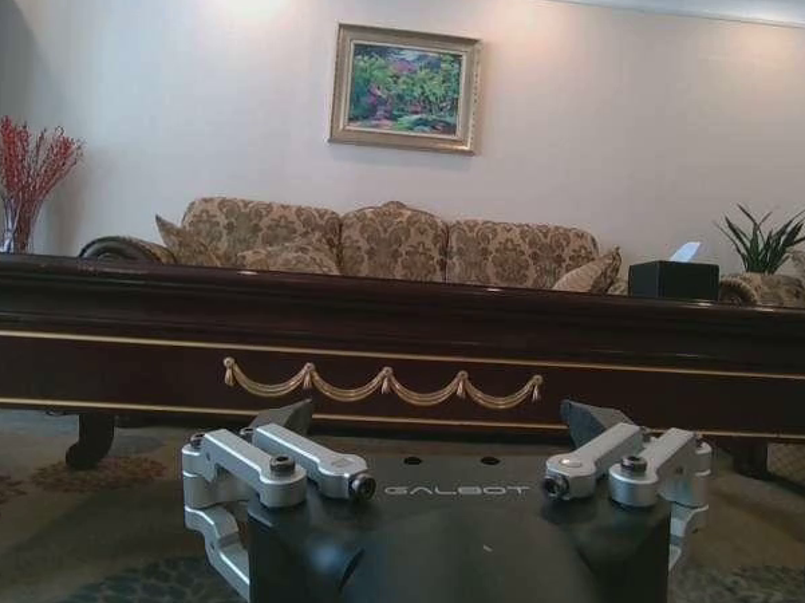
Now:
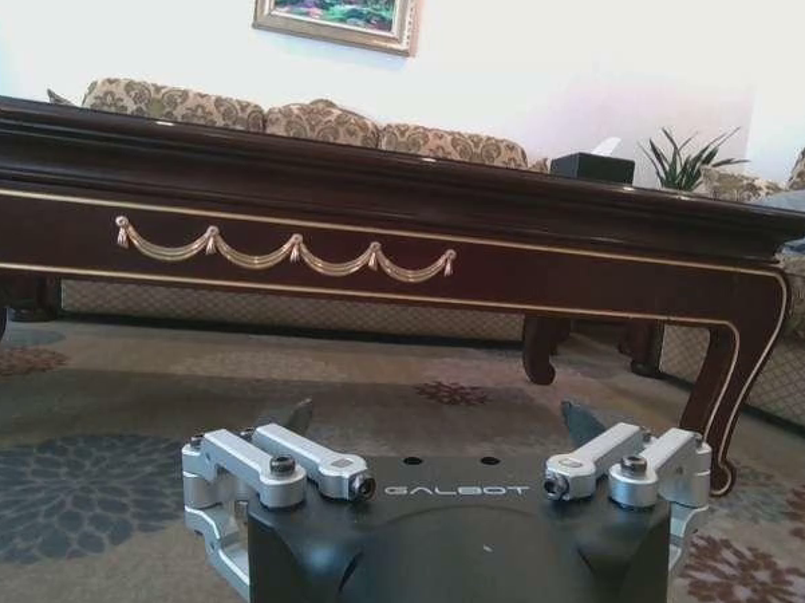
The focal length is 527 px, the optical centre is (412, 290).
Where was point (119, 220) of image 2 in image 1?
[227, 361]
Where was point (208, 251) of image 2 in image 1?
[305, 386]
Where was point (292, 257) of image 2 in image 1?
[383, 389]
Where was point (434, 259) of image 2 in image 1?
[521, 385]
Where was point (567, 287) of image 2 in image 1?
[660, 406]
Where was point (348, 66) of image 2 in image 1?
[417, 169]
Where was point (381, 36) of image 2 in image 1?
[446, 140]
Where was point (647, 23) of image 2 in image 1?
[709, 104]
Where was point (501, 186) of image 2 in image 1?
[584, 311]
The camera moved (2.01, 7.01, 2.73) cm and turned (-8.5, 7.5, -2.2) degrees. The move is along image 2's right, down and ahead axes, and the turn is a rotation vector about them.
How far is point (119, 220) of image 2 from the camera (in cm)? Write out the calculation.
Same point in image 1: (227, 361)
Lens distortion: small
With the camera's turn undone = (227, 361) rotated by (8.5, -7.5, 2.2) degrees = (146, 275)
Disparity in y = 275 - 220 = 55 px
Pixels from centre = 275 - 290 = -15 px
Depth = (focal length * move down - pixels from centre * move ahead) / disparity = (527 * 7.01 - (-15) * 2.73) / 55 = (3694.27 - (-40.95)) / 55 = 3735.22 / 55 = 67.9 cm
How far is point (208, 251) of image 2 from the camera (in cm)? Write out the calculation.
Same point in image 1: (305, 386)
Lens distortion: small
With the camera's turn undone = (305, 386) rotated by (8.5, -7.5, 2.2) degrees = (231, 303)
Disparity in y = 303 - 251 = 52 px
Pixels from centre = 303 - 290 = 13 px
Depth = (focal length * move down - pixels from centre * move ahead) / disparity = (527 * 7.01 - 13 * 2.73) / 52 = (3694.27 - 35.49) / 52 = 3658.78 / 52 = 70.4 cm
